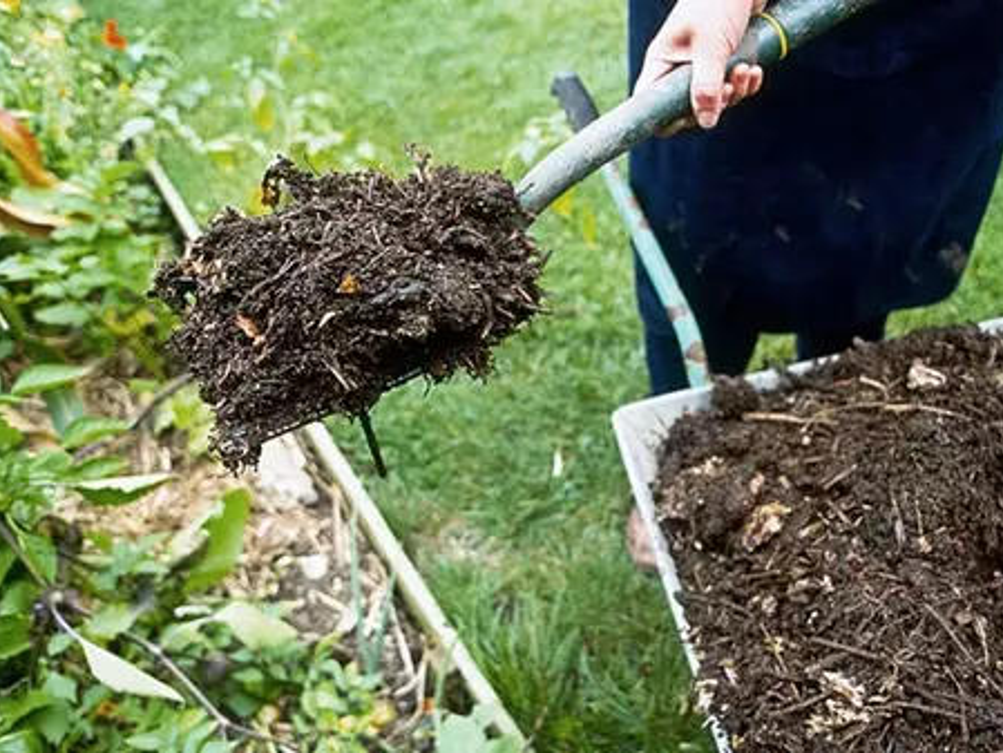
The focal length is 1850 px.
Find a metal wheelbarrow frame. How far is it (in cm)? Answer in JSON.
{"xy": [682, 304], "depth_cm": 194.8}
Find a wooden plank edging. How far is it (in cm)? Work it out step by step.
Pixel: (407, 575)
Endpoints: (309, 425), (517, 736)
Size in the image = √((517 − 309)² + (736 − 425)²) = 374 px
Actual size ≈ 47.8 cm
Depth = focal length × actual size / size in the image = 1850 × 47.8 / 374 = 236.4 cm
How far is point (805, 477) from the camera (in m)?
1.82
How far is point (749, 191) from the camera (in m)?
2.04
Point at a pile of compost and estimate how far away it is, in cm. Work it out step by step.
Pixel: (347, 296)
Endpoints: (177, 354), (526, 224)
Size in the image = √((526 − 177)² + (354 − 224)²) = 372 px
Actual size ≈ 31.4 cm
Depth = focal length × actual size / size in the image = 1850 × 31.4 / 372 = 156.2 cm
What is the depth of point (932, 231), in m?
2.13
